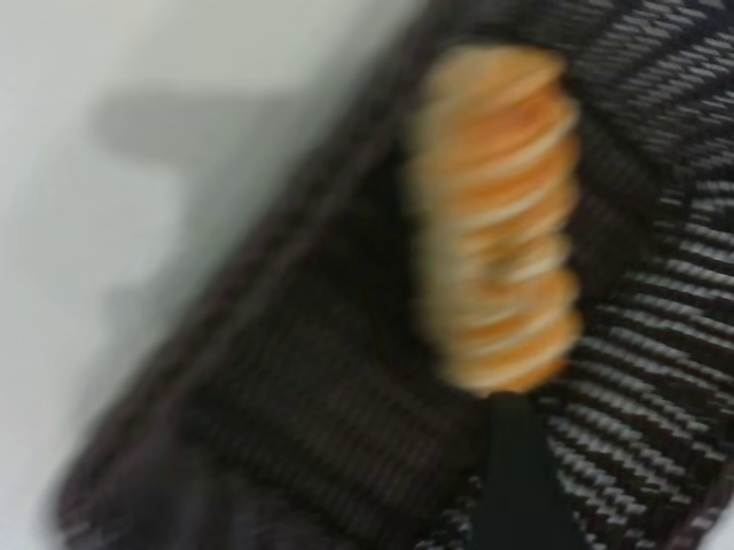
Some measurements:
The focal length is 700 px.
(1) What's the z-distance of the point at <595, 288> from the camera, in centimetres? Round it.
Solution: It's roughly 34cm from the lens.
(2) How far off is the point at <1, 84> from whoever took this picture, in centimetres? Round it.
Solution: About 29cm from the camera.
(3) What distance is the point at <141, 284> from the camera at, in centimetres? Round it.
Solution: It's 31cm away.
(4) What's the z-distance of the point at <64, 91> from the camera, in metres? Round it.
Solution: Close to 0.29m.
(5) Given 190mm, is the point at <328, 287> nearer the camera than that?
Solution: No
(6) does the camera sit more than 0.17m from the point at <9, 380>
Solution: Yes
